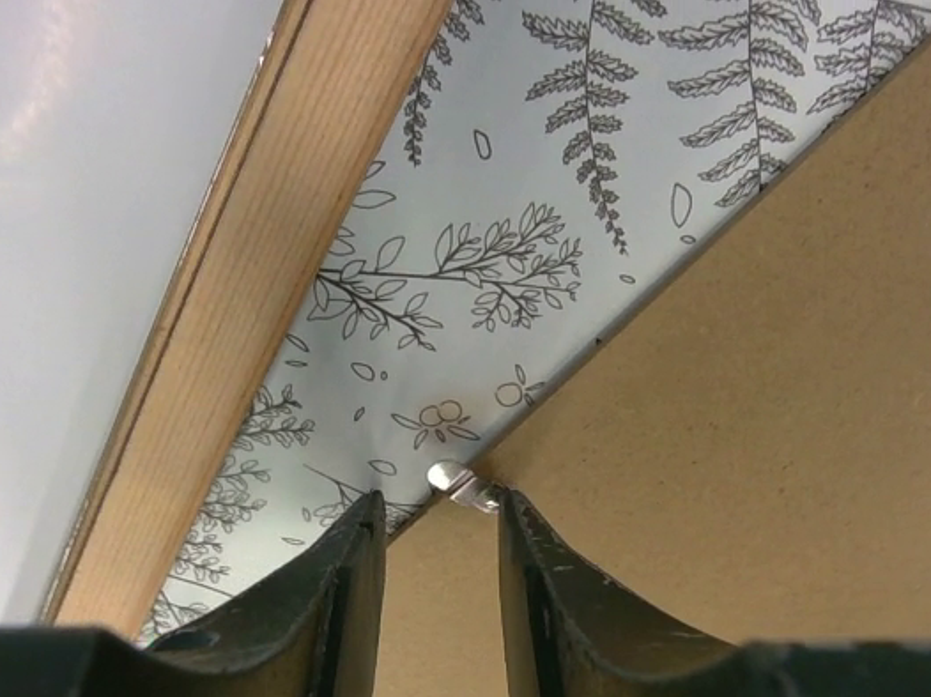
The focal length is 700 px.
The arm's lateral step to align the jaws with the small metal clip @ (x=446, y=474) is 2 mm right.
Looking down the gripper's axis, the fingertips are behind the small metal clip @ (x=446, y=474) by 7 mm.
